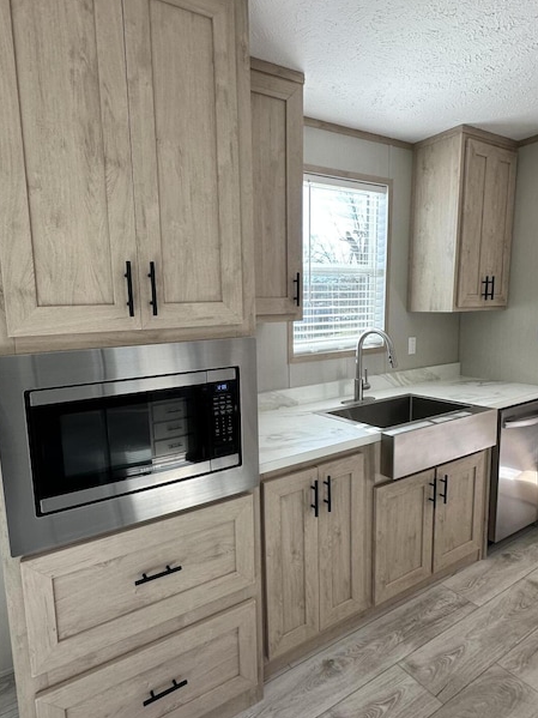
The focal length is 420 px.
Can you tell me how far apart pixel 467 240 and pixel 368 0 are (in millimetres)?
1627

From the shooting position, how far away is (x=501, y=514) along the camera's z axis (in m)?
2.68

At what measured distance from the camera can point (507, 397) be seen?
270cm

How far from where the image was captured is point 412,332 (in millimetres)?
3064

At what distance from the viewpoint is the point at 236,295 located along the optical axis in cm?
138

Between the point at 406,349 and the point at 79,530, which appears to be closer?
the point at 79,530

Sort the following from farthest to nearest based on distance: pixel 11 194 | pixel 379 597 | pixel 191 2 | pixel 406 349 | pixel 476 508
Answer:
pixel 406 349
pixel 476 508
pixel 379 597
pixel 191 2
pixel 11 194

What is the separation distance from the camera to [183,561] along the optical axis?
1.34 meters

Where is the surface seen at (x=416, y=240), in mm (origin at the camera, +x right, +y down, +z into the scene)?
(952, -785, 2911)

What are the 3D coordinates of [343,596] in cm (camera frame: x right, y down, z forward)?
(32, 107, 194)

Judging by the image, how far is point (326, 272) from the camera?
2581mm

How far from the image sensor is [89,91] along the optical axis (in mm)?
1059

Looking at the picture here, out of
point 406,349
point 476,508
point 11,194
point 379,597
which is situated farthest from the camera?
point 406,349

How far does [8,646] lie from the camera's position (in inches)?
65.8

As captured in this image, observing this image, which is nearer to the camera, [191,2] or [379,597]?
[191,2]

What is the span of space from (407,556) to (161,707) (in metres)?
1.35

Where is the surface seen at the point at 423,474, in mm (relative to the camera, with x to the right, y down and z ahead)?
(748, 570, 2176)

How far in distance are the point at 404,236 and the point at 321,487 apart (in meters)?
1.90

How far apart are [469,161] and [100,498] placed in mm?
2778

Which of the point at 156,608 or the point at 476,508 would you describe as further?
the point at 476,508

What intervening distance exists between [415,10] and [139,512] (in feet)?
6.32

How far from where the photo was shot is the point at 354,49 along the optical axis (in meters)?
1.75

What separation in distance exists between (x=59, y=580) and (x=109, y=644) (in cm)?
28
